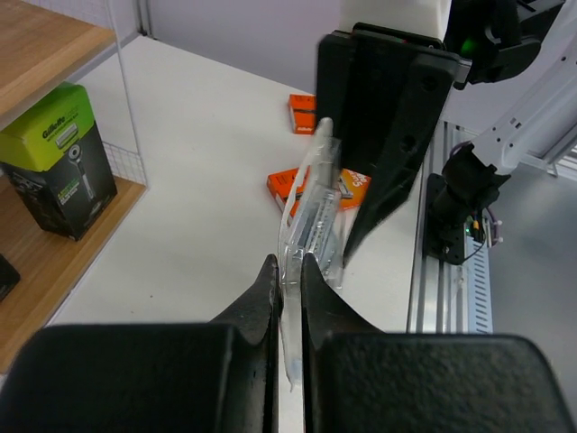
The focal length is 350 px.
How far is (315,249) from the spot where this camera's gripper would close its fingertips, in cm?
2.4

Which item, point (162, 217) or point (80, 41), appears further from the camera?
point (162, 217)

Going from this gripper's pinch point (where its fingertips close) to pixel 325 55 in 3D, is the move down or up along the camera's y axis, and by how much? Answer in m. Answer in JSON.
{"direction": "up", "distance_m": 0.107}

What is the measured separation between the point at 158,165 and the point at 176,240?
0.508 feet

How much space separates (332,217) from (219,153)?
1.609 feet

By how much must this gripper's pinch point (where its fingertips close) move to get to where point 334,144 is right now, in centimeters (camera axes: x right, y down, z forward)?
(2.6, -6.3, 6.3)

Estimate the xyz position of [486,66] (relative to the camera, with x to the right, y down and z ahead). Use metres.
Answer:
(0.144, -0.113, 0.261)

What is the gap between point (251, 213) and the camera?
1.878ft

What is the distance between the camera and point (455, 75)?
17.0 cm

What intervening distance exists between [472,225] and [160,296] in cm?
53.6

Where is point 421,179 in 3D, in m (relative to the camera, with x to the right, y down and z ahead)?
(0.254, -0.077, 0.701)

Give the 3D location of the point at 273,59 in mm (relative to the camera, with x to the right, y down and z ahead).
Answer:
(-49, -378, 842)

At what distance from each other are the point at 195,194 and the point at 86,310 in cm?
22.9

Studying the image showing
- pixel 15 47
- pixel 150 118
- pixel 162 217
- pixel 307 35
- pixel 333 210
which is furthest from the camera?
pixel 307 35

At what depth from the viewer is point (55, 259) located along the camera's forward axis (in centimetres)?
45.1

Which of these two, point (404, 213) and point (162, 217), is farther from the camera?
point (404, 213)

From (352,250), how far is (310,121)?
54.2 centimetres

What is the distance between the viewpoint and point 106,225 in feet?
1.621

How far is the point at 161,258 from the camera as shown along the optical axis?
49.5 cm

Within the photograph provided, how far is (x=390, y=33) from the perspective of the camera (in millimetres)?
188

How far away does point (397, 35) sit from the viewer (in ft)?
0.614

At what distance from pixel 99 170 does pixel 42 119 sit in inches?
4.76

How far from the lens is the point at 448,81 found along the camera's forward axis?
0.171 m

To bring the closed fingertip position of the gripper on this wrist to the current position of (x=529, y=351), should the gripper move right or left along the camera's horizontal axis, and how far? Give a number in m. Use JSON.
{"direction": "right", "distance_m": 0.024}

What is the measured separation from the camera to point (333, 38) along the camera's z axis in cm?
18.8

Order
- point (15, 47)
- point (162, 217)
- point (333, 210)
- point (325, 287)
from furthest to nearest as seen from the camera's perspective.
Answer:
point (162, 217), point (15, 47), point (333, 210), point (325, 287)
